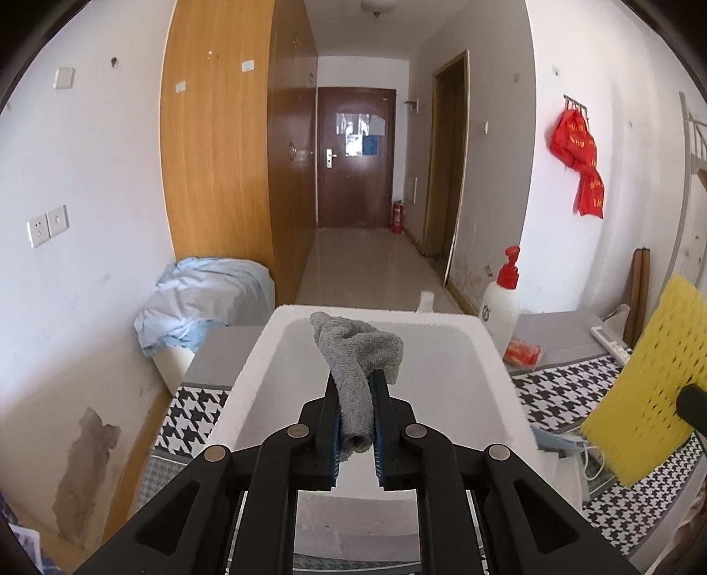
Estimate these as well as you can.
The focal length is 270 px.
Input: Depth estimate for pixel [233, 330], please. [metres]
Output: About 0.47 m.
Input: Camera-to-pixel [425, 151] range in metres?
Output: About 2.47 m.
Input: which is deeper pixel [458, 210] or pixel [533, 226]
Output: Pixel [458, 210].
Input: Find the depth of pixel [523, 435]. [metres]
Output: About 0.12 m.
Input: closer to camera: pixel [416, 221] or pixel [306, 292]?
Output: Pixel [306, 292].
